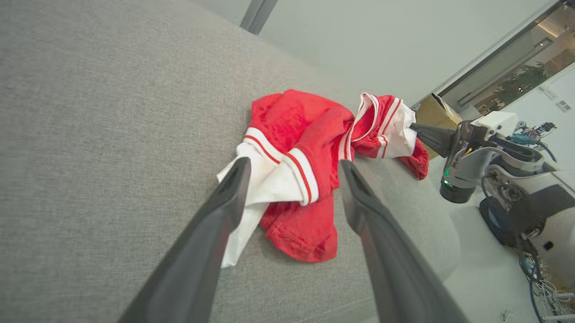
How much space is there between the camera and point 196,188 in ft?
0.60

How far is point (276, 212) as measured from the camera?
200 millimetres

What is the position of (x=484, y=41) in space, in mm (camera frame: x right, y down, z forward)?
(836, -480, 881)

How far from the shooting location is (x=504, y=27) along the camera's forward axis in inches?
33.07

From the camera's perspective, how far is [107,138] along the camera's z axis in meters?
0.16

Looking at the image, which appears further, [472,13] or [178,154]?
[472,13]

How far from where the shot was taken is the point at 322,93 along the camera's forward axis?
41.7 centimetres

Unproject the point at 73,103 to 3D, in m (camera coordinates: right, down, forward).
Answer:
(-0.161, -0.039, 0.158)

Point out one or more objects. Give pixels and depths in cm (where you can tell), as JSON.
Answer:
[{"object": "glass strip", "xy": [516, 76]}, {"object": "cardboard box", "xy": [437, 114], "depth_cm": 109.7}, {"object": "light floor", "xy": [485, 278], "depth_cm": 116.5}]

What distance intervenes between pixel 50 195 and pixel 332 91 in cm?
43.4

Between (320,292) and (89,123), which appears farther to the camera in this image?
(320,292)

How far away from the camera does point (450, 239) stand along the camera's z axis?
43.4cm

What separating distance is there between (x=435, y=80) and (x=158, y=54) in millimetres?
1182

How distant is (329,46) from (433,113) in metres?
0.70

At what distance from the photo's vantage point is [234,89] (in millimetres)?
272

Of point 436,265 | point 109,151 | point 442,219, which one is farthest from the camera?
point 442,219

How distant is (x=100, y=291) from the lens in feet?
0.41

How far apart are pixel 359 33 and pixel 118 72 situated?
0.80 m
